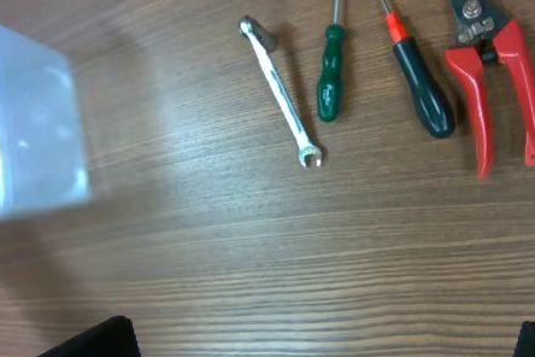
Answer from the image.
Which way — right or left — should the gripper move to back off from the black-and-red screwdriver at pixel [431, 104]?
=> left
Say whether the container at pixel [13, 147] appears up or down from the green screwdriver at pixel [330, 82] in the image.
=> down
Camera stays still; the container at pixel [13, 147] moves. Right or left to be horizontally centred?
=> right
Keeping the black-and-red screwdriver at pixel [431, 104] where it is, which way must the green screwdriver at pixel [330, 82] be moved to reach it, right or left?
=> right
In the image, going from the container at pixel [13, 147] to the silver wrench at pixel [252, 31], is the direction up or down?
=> up
